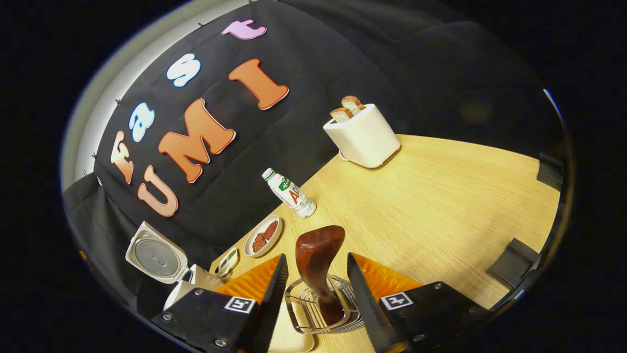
How much more depth does pixel <300, 221> have than pixel <450, 182>? Use a full sentence. Pixel <300, 221> sits deeper in the scene than pixel <450, 182>, by 272 mm.
Does the white toaster or pixel <302, 91> sit farther from the camera? Use a full sentence. Between the white toaster and pixel <302, 91>, the greater distance from the camera belongs to pixel <302, 91>.
At which pixel can you see a small bottle, and how far away, in mm? <290, 193>, 459 mm
If I'm looking through this camera, how far away is the small dish at <228, 259>? Use a full sentence. The depth at the small dish at <228, 259> is 610 mm.
